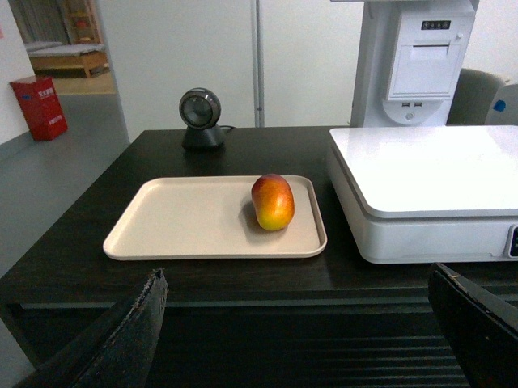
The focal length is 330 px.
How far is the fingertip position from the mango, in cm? 35.7 cm
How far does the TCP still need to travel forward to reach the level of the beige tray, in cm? 35.1 cm
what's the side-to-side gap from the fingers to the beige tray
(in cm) left: 14.6 cm
